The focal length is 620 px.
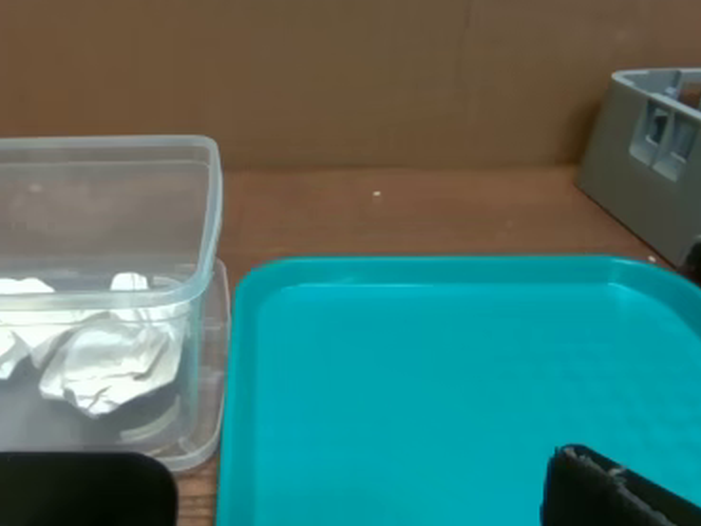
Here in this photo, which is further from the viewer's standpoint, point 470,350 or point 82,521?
point 470,350

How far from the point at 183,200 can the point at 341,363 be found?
0.151 m

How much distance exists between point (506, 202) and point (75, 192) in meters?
0.375

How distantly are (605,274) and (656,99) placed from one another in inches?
6.20

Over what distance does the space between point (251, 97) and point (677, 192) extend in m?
0.360

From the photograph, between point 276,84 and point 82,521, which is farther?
point 276,84

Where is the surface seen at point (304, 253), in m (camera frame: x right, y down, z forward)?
(-0.037, -0.007, 0.479)

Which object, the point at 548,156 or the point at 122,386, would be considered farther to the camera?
the point at 548,156

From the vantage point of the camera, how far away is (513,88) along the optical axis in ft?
2.010

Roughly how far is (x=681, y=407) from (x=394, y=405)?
0.155 meters

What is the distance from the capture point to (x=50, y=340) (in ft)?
0.819

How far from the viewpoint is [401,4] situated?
55.7 centimetres

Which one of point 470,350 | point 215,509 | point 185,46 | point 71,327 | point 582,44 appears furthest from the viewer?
point 582,44

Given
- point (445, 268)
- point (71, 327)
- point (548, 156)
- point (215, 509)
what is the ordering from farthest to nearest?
1. point (548, 156)
2. point (445, 268)
3. point (215, 509)
4. point (71, 327)

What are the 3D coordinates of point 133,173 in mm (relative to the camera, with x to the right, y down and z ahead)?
(-142, -59, 387)

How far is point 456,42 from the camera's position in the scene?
1.911 ft

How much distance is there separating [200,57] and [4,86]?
193 mm

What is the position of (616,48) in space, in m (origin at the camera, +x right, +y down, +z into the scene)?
(0.242, -0.199, 0.608)

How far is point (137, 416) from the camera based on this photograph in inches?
11.38

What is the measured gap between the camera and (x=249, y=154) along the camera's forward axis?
61.2cm

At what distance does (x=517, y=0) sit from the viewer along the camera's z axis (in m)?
0.571

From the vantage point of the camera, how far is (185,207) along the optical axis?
1.336ft

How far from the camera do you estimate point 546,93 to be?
2.037ft
